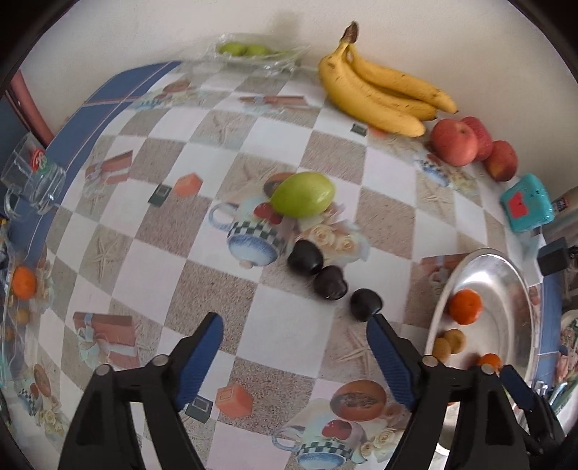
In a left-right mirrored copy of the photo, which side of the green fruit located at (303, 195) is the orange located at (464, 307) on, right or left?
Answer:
left
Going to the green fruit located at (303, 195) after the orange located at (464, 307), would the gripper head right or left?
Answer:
left
